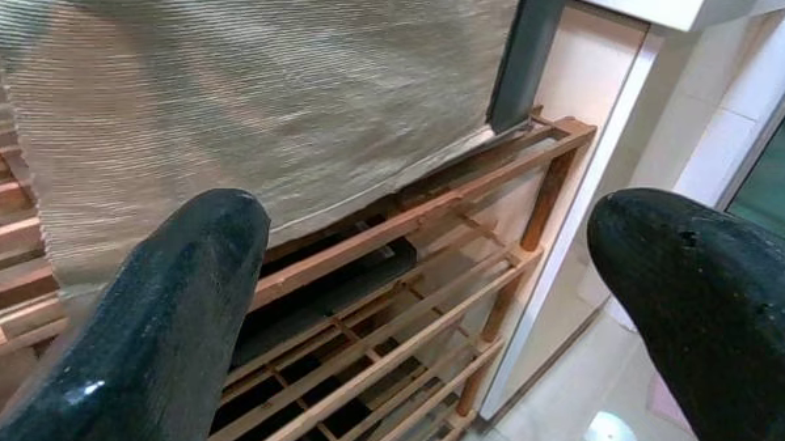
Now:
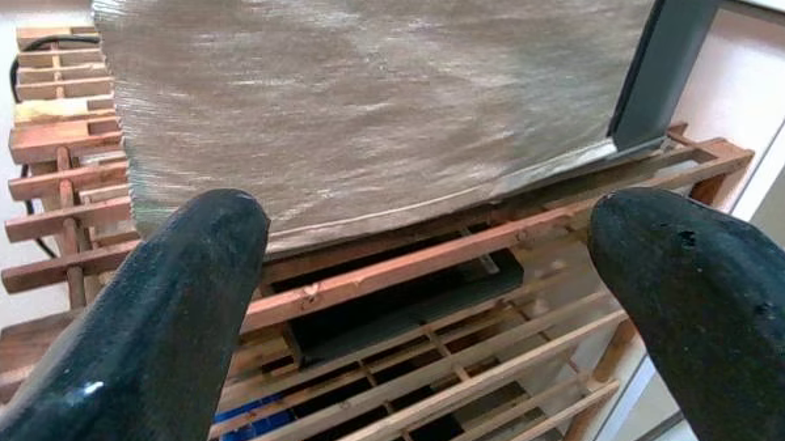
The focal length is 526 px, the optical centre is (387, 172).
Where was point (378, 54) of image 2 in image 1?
[293, 65]
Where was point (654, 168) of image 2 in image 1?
[522, 147]
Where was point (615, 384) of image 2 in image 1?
[500, 342]
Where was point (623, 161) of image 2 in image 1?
[496, 144]
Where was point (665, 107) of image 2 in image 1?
[528, 94]
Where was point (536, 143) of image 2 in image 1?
[431, 135]
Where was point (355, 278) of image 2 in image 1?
[278, 279]
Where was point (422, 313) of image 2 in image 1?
[327, 305]
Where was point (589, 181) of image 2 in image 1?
[470, 164]
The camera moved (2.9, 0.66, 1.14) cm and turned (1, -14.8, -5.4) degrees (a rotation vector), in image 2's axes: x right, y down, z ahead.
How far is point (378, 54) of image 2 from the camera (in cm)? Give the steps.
Same point in image 1: (293, 65)
Lens distortion: small
Without the rotation = (293, 65) rotated by (-1, 14.8, 5.4) degrees = (440, 74)
Parallax in x = 440 - 378 = 62 px
Pixels from centre = 440 - 387 = 53 px
Depth = (focal length × move right - pixels from centre × move ahead) / parallax = (526 × 2.9 - 53 × 1.14) / 62 = (1525.4 - 60.42) / 62 = 1464.98 / 62 = 23.6 cm
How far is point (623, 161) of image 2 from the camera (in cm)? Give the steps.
Same point in image 1: (496, 144)
Lens distortion: small
Without the rotation = (496, 144) rotated by (-1, 14.8, 5.4) degrees = (651, 169)
Parallax in x = 651 - 623 = 28 px
Pixels from centre = 651 - 387 = 264 px
Depth = (focal length × move right - pixels from centre × move ahead) / parallax = (526 × 2.9 - 264 × 1.14) / 28 = (1525.4 - 300.96) / 28 = 1224.44 / 28 = 43.7 cm
